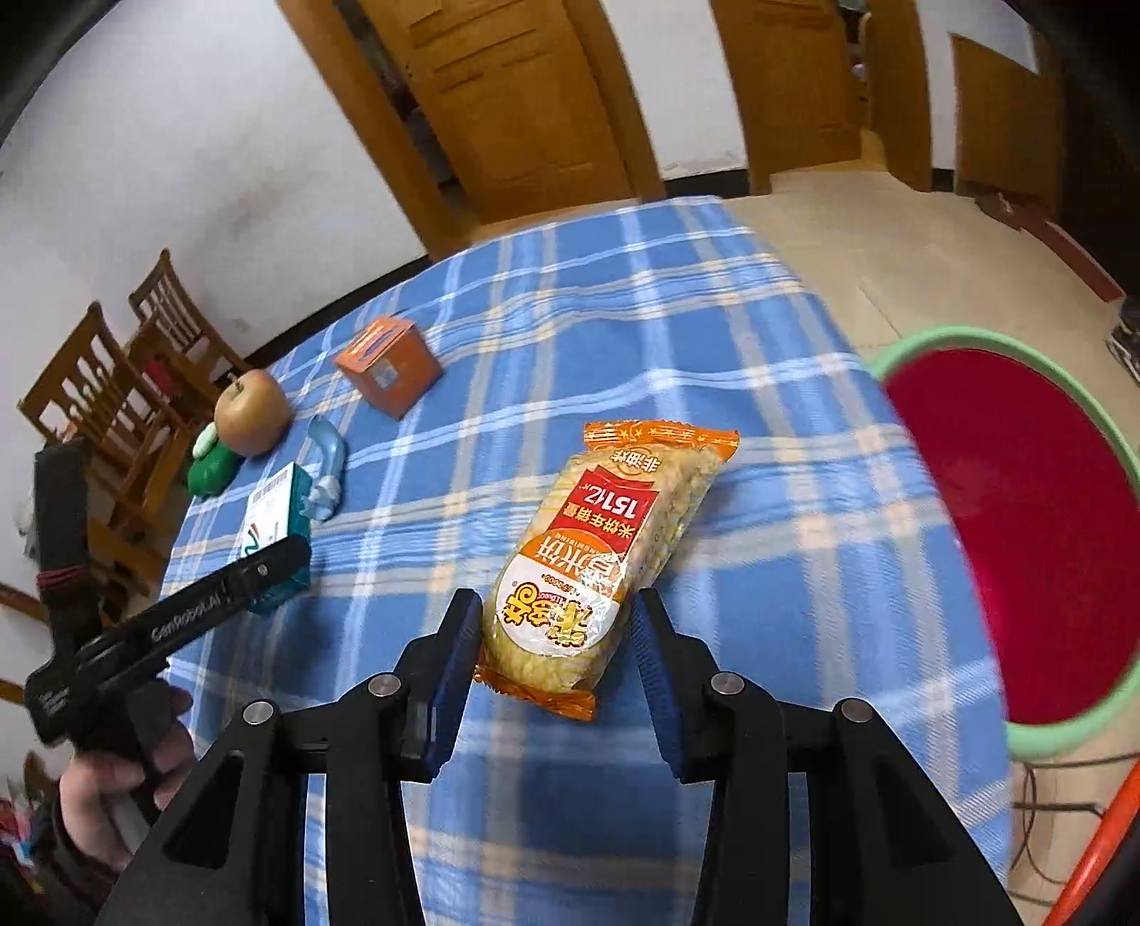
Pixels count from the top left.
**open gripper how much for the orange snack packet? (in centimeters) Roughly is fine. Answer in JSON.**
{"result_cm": 4}

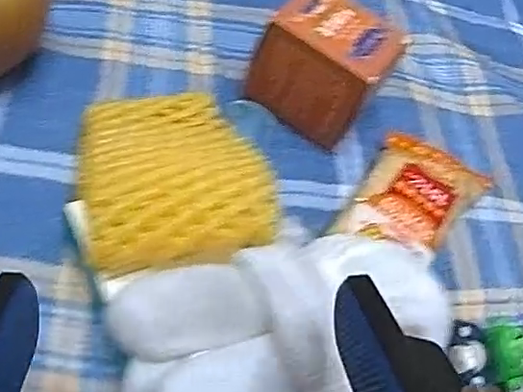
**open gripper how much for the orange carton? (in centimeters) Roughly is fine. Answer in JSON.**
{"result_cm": 5}

